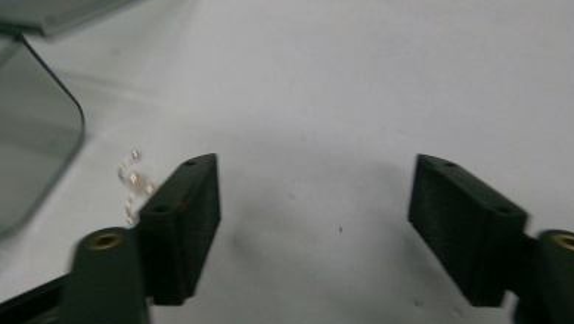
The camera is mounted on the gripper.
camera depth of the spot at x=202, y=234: 8.0 cm
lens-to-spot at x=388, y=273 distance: 10.2 cm
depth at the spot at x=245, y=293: 10.2 cm
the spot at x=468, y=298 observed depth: 7.0 cm
